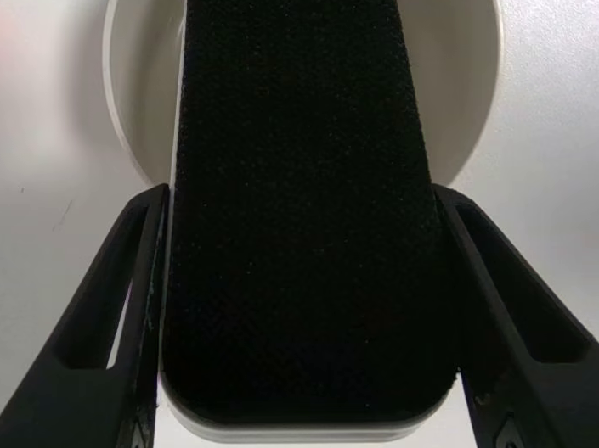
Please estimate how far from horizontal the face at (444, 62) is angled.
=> 70 degrees
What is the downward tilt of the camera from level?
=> 75 degrees
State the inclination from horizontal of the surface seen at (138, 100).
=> 76 degrees
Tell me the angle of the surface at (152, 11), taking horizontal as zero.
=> 75 degrees
